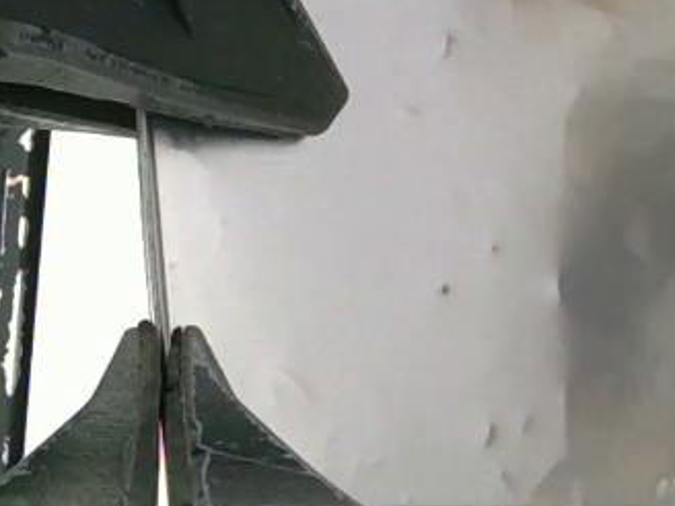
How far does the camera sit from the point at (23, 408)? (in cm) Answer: The depth is 31.7 cm.
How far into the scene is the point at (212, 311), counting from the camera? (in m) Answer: Maybe 0.163 m.
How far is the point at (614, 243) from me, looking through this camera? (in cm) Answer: 22.7 cm from the camera.
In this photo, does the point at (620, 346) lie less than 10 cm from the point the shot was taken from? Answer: No.
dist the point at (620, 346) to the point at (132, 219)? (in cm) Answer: Approximately 16.0 cm.
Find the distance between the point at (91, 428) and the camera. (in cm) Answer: About 9.5 cm.
